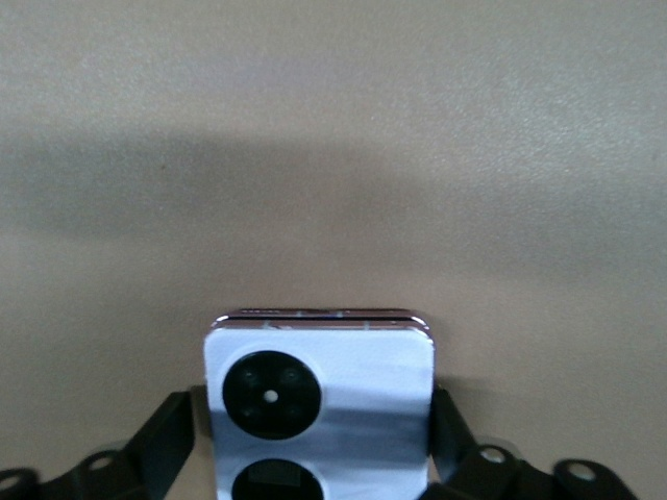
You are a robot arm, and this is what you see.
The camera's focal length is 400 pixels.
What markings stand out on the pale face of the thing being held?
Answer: Two round black circles
Give me the depth of the surface at column 418, row 464. (Unit: centimetres)
Answer: 13.1 centimeters
Where along the depth axis is the surface at column 169, row 179, counting from the camera? (Unit: centimetres)
Answer: 12.8 centimeters
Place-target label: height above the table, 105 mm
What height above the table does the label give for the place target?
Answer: 105 mm
Taking 7 centimeters as the threshold, is the phone located at column 318, row 407 beyond it from the camera? Yes or no?
Answer: yes
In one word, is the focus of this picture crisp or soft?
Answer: Soft
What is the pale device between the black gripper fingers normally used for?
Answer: It is normally used for making calls, sending messages and taking photos.
I want to know how far the surface at column 6, row 369 is from the camera. (Unit: centimetres)
Answer: 14.4 centimeters
